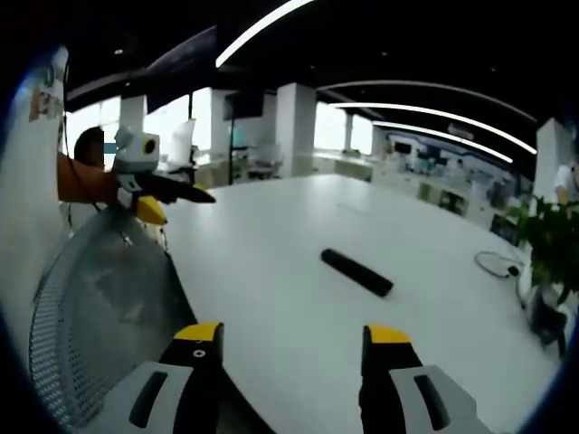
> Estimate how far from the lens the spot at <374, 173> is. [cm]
Estimated at 268.1 centimetres.
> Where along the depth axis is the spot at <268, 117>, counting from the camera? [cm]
The camera is 349.8 centimetres from the spot at <268, 117>.
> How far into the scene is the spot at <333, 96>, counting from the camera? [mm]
Looks like 3675 millimetres.
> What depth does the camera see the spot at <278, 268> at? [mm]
Depth: 338 millimetres.
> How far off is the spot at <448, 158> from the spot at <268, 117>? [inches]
About 158.4 inches.
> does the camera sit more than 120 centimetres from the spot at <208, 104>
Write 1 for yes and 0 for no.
1
